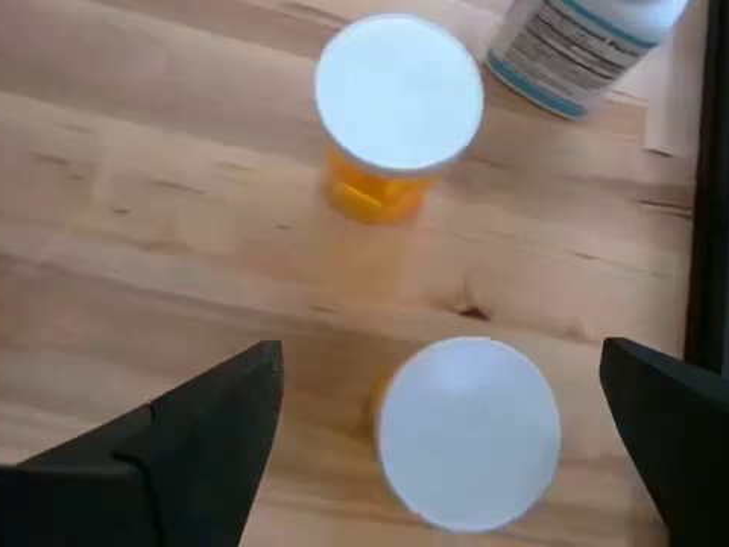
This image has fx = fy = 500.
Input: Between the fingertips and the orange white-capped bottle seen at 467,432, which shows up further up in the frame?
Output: the fingertips
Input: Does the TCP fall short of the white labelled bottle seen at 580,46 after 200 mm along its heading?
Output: no
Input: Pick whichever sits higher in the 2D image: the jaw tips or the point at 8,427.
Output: the jaw tips
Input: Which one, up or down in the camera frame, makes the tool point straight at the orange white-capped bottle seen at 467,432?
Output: down
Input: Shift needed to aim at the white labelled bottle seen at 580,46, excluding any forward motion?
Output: right: 50 mm, then up: 69 mm
